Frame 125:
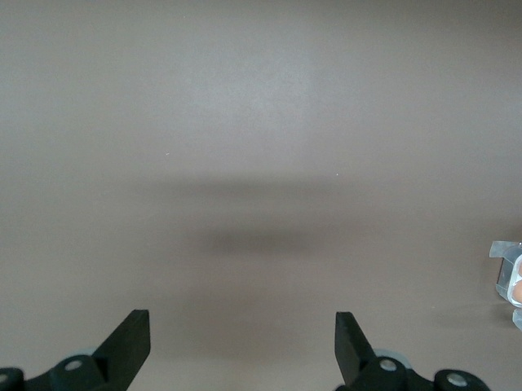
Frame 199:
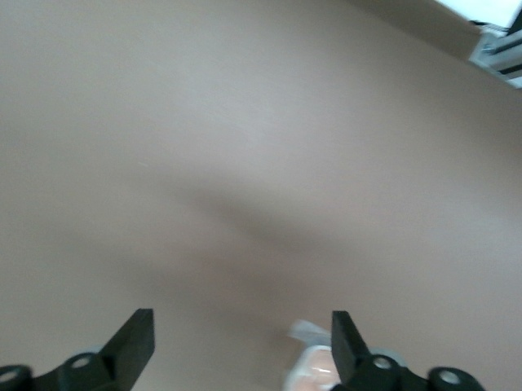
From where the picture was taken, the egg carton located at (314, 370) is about 42.9 centimetres away.
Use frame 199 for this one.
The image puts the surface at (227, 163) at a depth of 42.3 centimetres.
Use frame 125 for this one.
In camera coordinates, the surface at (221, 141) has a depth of 50.4 centimetres.
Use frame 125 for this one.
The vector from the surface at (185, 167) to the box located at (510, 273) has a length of 58.8 centimetres.
